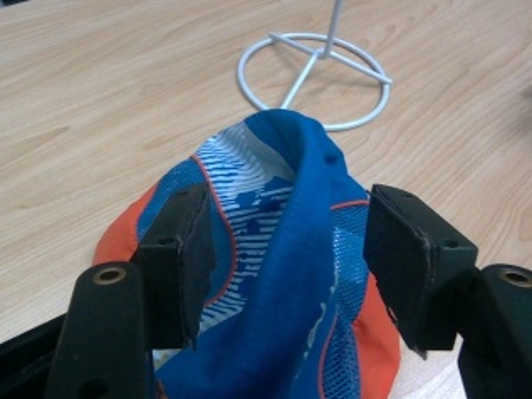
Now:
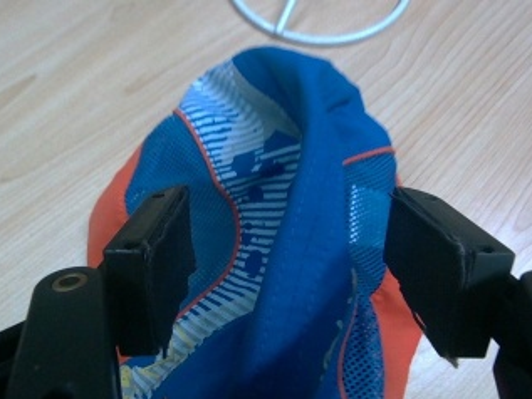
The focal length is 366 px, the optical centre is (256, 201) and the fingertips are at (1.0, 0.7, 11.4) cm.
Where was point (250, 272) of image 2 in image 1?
[242, 293]
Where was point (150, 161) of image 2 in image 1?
[163, 195]
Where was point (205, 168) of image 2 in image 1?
[212, 201]
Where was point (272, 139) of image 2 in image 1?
[271, 183]
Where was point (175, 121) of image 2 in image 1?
[190, 164]
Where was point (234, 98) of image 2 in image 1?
[242, 151]
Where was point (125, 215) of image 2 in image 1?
[135, 237]
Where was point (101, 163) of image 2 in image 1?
[114, 201]
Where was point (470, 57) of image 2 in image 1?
[434, 151]
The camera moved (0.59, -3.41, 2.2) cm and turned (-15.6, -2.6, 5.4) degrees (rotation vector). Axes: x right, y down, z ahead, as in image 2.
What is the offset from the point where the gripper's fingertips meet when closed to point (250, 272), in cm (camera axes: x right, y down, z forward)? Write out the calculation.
In image 1: (242, 293)
Lens distortion: small
With the camera's turn undone = (242, 293) rotated by (15.6, 2.6, -5.4) degrees = (263, 192)
Disparity in y = 192 − 272 = -80 px
Pixels from centre = 192 − 201 = -9 px
Depth = (focal length × move down − pixels from centre × move ahead) ÷ disparity = (366 × (-3.41) − (-9) × 2.2) ÷ (-80) = (-1248.06 − (-19.8)) ÷ (-80) = -1228.26 ÷ (-80) = 15.4 cm
Right of the camera = (x − centre x) × depth ÷ focal length = (250 − 256) × 15.4 ÷ 366 = -0.3 cm
Down from the camera = (y − centre y) × depth ÷ focal length = (272 − 201) × 15.4 ÷ 366 = 3.0 cm
Offset = (right, down, depth) − fingertips = (-0.3, 3.0, 15.4) − (1.0, 0.7, 11.4) = (-1.3, 2.3, 4.0) cm
If I closed now, would that point be between the fingertips? no
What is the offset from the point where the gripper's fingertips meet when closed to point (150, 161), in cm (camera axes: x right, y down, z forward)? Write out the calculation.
In image 1: (163, 195)
Lens distortion: small
With the camera's turn undone = (163, 195) rotated by (15.6, 2.6, -5.4) degrees = (172, 102)
Disparity in y = 102 − 161 = -59 px
Pixels from centre = 102 − 201 = -99 px
Depth = (focal length × move down − pixels from centre × move ahead) ÷ disparity = (366 × (-3.41) − (-99) × 2.2) ÷ (-59) = (-1248.06 − (-217.8)) ÷ (-59) = -1030.26 ÷ (-59) = 17.5 cm
Right of the camera = (x − centre x) × depth ÷ focal length = (150 − 256) × 17.5 ÷ 366 = -5.1 cm
Down from the camera = (y − centre y) × depth ÷ focal length = (161 − 201) × 17.5 ÷ 366 = -1.9 cm
Offset = (right, down, depth) − fingertips = (-5.1, -1.9, 17.5) − (1.0, 0.7, 11.4) = (-6.1, -2.6, 6.1) cm
If I closed now, would that point be between the fingertips? no
